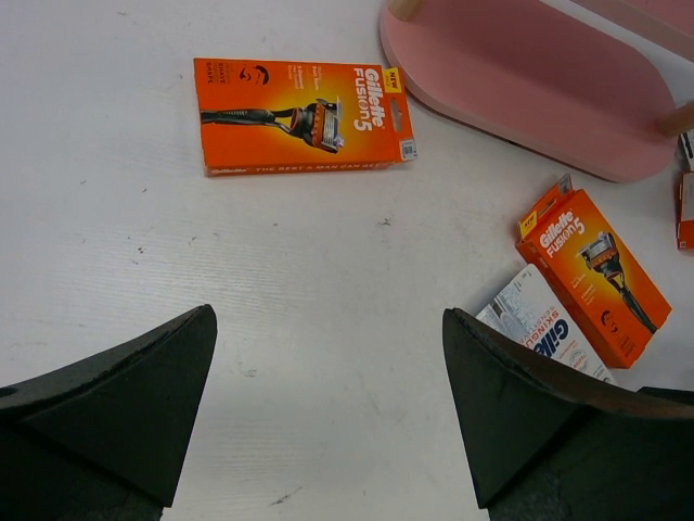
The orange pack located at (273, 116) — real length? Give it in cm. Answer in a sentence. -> The longest visible dimension of the orange pack located at (273, 116) is 19.3 cm.
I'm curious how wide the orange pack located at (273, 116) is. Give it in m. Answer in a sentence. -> The orange pack located at (273, 116) has a width of 0.102 m.
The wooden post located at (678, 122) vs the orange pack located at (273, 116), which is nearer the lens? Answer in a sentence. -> Between the wooden post located at (678, 122) and the orange pack located at (273, 116), the one closer to the camera is the orange pack.
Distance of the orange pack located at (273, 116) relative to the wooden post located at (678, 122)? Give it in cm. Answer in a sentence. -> Measured in 3D, the distance from the wooden post located at (678, 122) to the orange pack located at (273, 116) is 47.1 cm.
